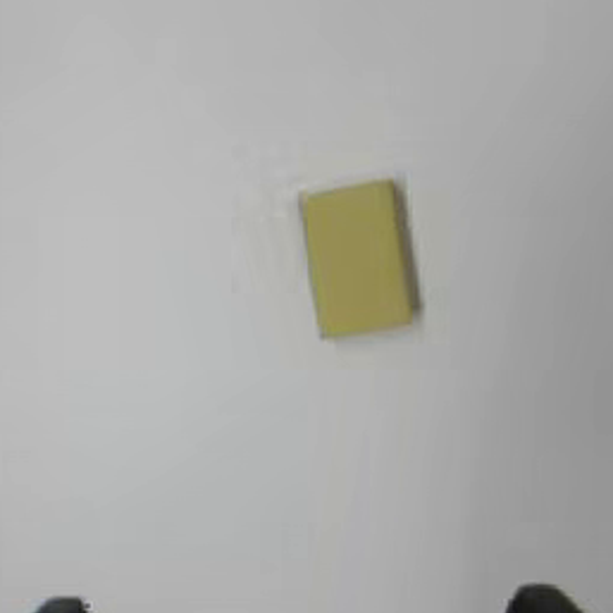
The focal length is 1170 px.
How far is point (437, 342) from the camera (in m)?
0.260
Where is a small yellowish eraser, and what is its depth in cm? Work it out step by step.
Pixel: (351, 223)
Edge pixels: (346, 186), (372, 330)
Apparent size = √((372 - 346)² + (330 - 186)²) = 146 px
Actual size ≈ 3.0 cm
Depth = focal length × actual size / apparent size = 1170 × 3.0 / 146 = 24.0 cm
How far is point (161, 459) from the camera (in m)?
0.272
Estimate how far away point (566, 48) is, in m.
0.242
